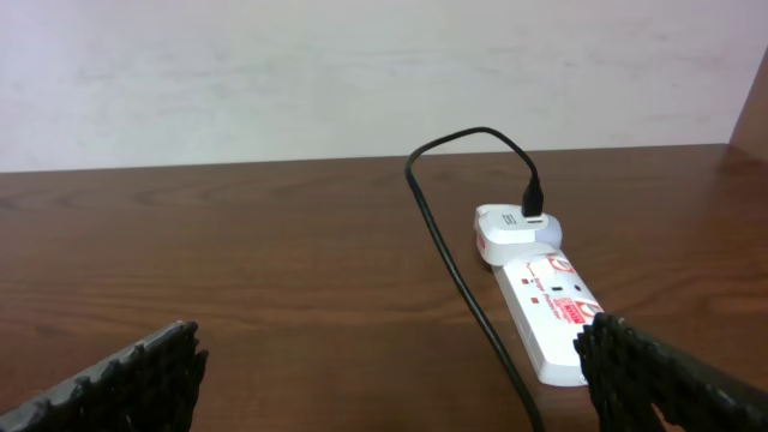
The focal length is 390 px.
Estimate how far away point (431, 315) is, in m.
0.321
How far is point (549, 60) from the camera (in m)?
0.551
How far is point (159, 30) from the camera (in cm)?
52.1
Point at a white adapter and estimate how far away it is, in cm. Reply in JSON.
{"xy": [553, 305], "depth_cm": 29.3}
